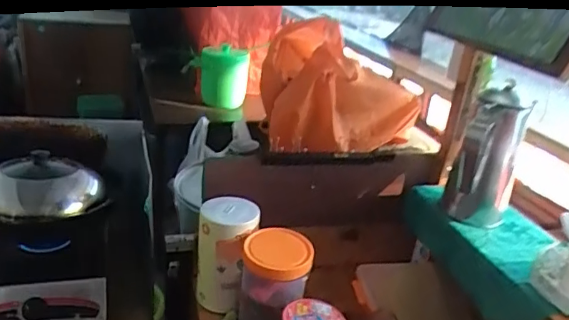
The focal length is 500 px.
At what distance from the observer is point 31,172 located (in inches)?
46.35

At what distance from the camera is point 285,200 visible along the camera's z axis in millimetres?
1120

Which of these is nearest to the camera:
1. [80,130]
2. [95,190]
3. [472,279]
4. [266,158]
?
[472,279]

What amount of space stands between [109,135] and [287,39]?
0.558 m

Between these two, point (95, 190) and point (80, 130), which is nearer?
point (95, 190)

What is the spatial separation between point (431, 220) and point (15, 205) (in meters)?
0.934

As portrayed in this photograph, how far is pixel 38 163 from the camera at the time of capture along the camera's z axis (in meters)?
1.175

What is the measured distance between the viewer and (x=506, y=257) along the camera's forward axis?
0.886 m

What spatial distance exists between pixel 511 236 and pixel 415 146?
31.6 cm

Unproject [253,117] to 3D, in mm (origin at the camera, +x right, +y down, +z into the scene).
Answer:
(-149, -207, 2412)

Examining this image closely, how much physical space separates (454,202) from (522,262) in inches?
6.71

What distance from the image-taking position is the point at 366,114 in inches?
44.12

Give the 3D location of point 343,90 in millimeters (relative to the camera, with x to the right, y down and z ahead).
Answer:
(127, -150, 1075)

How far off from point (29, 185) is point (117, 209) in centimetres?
20.3

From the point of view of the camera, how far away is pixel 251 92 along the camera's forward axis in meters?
2.273

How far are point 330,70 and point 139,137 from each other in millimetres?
562

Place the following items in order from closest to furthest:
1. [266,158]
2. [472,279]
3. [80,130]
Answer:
[472,279] < [266,158] < [80,130]

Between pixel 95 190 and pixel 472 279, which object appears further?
pixel 95 190

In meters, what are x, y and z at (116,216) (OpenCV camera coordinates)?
(-0.372, 0.126, 1.109)

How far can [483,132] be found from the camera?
87.9cm

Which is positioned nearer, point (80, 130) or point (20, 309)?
point (20, 309)

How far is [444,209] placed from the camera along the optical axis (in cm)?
106.0

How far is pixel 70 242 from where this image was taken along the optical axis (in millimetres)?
1168
